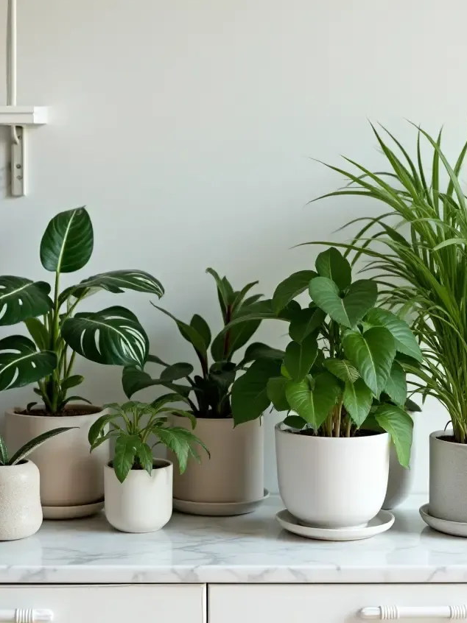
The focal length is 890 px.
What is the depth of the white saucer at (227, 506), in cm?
161.0
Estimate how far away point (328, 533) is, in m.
1.475
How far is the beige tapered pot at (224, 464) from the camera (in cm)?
161.2
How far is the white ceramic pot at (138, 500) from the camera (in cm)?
148.7
